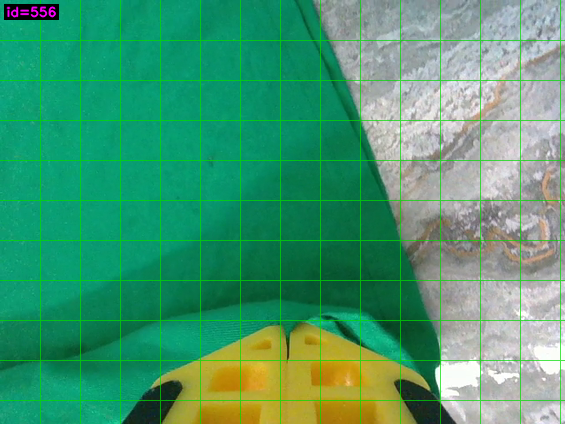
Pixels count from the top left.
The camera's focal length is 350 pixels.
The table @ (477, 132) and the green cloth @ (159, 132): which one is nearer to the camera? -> The table
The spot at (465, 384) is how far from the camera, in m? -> About 0.157 m
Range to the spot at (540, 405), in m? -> About 0.146 m
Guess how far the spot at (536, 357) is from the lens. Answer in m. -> About 0.144 m
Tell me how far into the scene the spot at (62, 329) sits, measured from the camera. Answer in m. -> About 0.270 m
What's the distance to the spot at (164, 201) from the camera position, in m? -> About 0.211 m
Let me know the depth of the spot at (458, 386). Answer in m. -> About 0.159 m
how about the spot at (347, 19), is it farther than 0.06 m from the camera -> Yes
